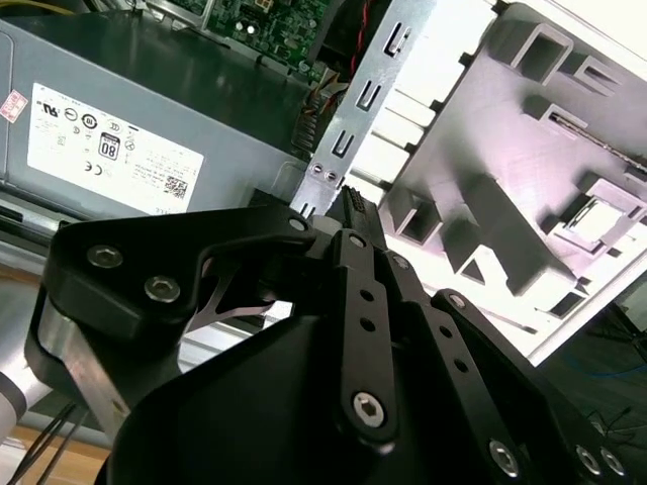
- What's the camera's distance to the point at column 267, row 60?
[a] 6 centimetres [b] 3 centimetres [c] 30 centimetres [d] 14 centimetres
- c
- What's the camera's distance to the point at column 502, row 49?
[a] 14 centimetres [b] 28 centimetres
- b
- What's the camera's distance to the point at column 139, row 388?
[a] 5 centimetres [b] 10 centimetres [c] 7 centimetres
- c
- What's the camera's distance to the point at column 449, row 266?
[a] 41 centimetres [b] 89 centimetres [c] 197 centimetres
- a
